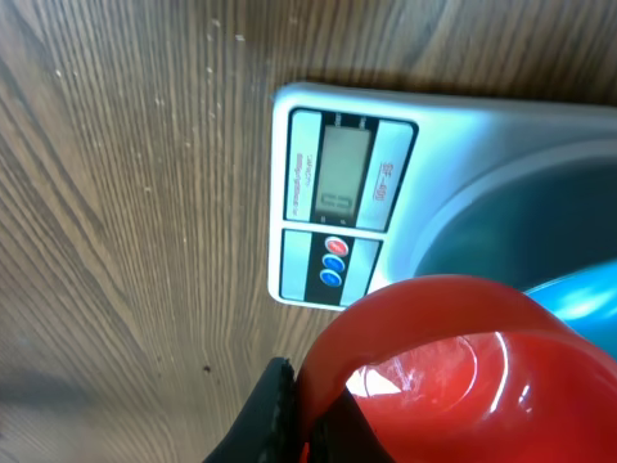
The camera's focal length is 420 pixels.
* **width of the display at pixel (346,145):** 2.0 cm
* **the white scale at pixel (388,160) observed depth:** 19.1 cm
